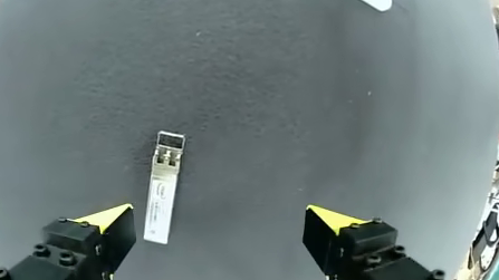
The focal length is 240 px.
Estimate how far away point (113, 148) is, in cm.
12.4
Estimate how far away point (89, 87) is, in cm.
12.1
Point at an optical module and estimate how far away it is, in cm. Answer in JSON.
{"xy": [161, 201], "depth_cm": 12.1}
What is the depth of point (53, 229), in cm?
6.5
